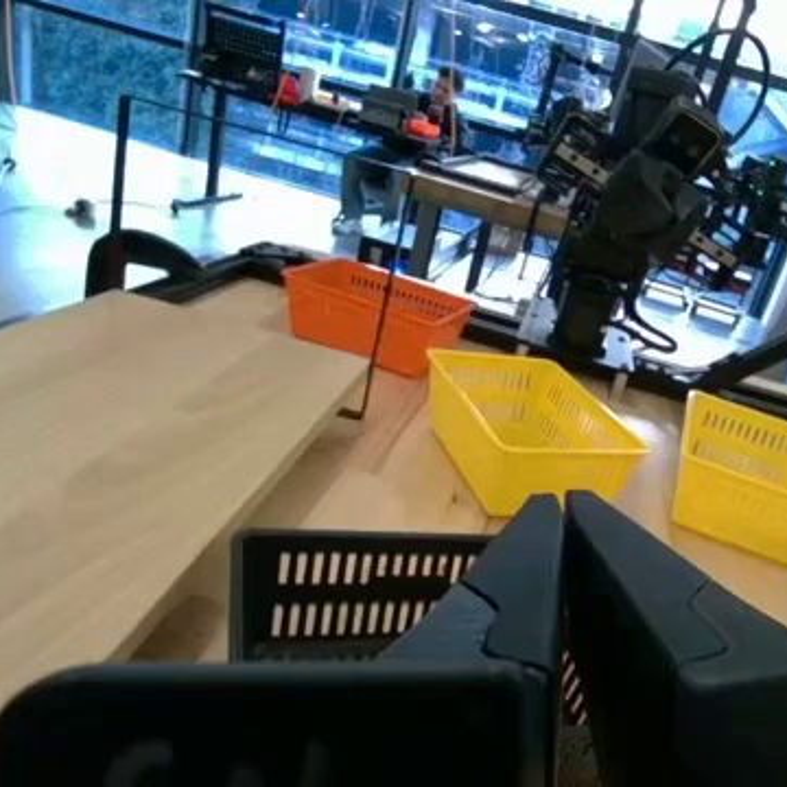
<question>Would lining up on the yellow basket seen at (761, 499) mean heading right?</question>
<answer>yes</answer>
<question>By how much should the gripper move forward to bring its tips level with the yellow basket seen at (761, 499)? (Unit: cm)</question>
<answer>32.2 cm</answer>
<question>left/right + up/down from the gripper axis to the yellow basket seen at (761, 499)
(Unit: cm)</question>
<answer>right by 16.6 cm, down by 16.6 cm</answer>
